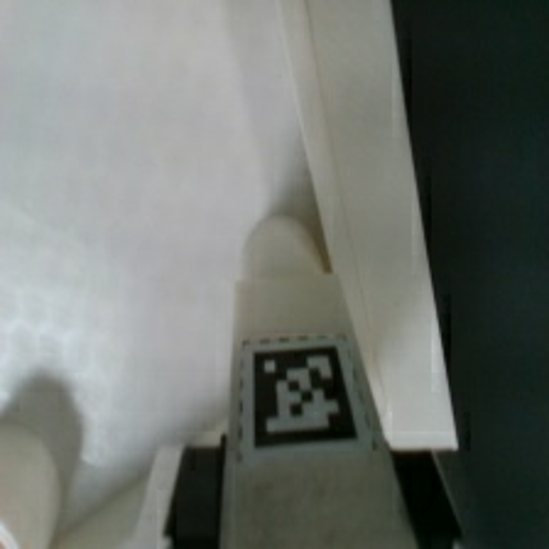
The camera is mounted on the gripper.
depth of the spot at pixel <84, 143>:
13.0 centimeters.
the spot at pixel <486, 503> z-depth:
17.5 centimeters.
the spot at pixel <15, 491> distance from viewpoint:
13.4 centimeters.
the spot at pixel <77, 52> depth (from camera):
12.5 centimeters.
lens-to-spot at pixel <187, 236> distance:
13.9 centimeters.
point-to-point distance the spot at pixel <77, 52>–the spot at pixel <3, 408>:
8.3 centimeters.
